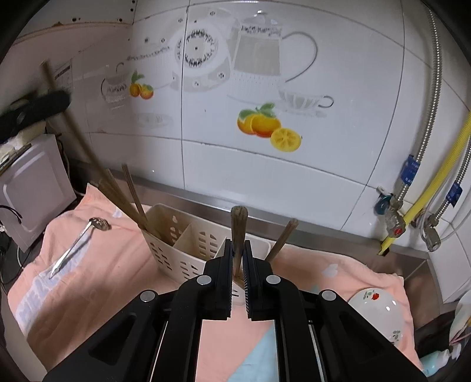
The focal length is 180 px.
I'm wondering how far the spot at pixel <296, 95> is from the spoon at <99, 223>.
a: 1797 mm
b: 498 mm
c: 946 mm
b
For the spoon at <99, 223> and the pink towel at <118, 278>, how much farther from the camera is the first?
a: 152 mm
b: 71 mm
b
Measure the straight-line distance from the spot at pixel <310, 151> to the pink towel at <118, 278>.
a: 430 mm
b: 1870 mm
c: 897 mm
a
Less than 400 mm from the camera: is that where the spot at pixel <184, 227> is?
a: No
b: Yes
b
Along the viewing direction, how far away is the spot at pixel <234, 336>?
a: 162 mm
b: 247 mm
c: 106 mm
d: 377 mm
b
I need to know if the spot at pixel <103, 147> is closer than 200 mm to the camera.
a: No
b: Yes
a
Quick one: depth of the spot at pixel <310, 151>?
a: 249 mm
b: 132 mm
a
